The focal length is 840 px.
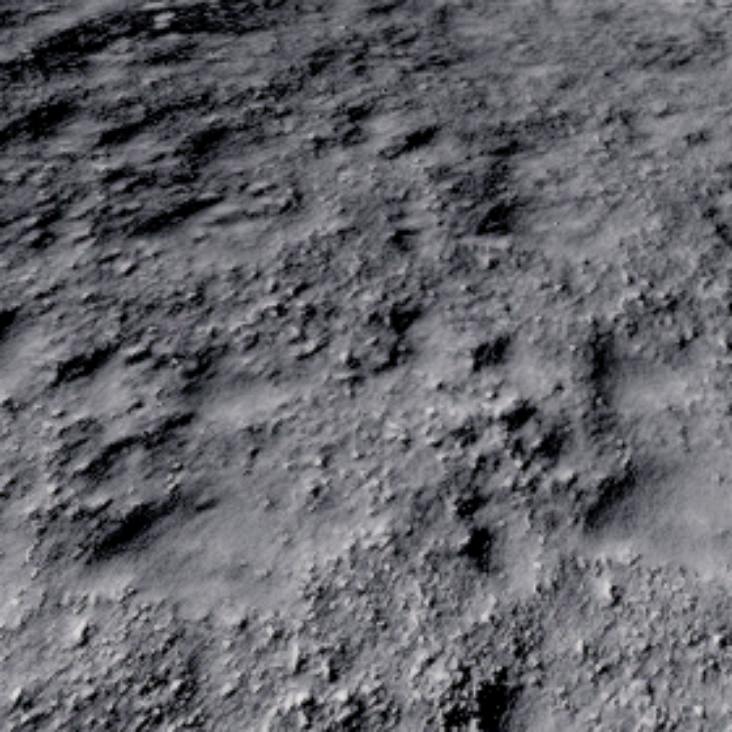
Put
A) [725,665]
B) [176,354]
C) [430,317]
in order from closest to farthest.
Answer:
[725,665]
[176,354]
[430,317]

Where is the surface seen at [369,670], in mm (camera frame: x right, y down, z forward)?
(19, 2200, 6383)

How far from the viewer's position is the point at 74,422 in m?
7.68

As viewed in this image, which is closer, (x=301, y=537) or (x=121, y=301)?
(x=301, y=537)

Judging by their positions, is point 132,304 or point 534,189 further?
point 534,189

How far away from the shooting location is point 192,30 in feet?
42.8

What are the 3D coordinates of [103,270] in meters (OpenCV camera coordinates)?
(-2.89, -1.08, 9.06)

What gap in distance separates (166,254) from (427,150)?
4031 millimetres

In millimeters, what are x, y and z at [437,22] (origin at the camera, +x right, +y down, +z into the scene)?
(1238, -6005, 14054)

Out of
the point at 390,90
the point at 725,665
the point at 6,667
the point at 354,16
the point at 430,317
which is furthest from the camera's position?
the point at 354,16

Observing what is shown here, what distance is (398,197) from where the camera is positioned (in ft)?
34.3

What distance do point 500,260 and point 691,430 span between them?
2.87 metres

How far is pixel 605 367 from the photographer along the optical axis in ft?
28.7

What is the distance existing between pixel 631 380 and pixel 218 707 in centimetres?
505

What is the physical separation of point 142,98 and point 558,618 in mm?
8806

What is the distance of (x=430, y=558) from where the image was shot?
7064mm

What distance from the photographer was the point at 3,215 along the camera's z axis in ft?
31.2

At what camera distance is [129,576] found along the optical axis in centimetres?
672

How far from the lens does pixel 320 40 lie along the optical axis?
13.2m

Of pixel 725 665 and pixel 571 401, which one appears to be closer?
pixel 725 665

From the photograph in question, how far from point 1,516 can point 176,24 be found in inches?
361

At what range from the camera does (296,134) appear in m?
11.2

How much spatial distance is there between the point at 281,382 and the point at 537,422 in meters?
2.50
